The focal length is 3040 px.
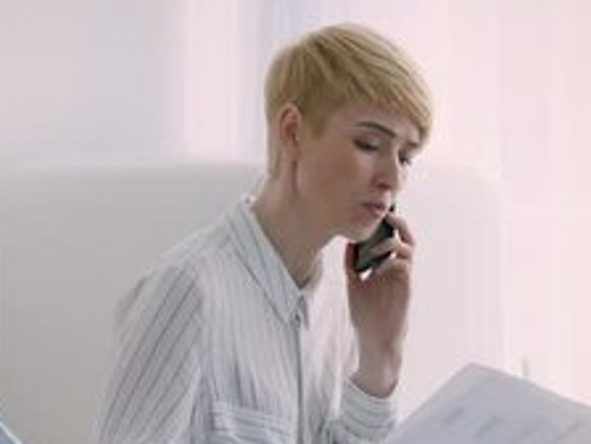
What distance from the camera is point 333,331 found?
3.66m

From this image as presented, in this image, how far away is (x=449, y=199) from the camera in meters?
4.90

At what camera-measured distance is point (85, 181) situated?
485 cm

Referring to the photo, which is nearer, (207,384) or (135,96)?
(207,384)

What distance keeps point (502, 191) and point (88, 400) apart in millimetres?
829

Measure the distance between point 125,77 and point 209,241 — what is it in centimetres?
178

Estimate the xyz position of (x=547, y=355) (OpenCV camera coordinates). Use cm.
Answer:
(42, 22, 507)

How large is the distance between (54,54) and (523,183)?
2.69ft

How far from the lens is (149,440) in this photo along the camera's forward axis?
3.39 m

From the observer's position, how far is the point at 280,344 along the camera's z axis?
11.6ft

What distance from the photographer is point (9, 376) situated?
16.0 feet

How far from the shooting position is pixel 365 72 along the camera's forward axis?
3518 mm

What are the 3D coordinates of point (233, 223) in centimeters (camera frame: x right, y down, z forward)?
(-7, 0, 357)

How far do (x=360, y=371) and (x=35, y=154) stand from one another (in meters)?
1.62

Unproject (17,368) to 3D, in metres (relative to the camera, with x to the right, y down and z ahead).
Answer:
(-0.45, 0.23, 4.87)

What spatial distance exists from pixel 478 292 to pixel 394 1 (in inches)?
22.5

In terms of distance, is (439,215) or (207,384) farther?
(439,215)

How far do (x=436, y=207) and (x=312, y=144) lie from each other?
4.46ft

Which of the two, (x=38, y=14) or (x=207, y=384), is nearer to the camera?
(x=207, y=384)

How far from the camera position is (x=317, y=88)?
3542 mm

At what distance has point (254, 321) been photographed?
11.5ft
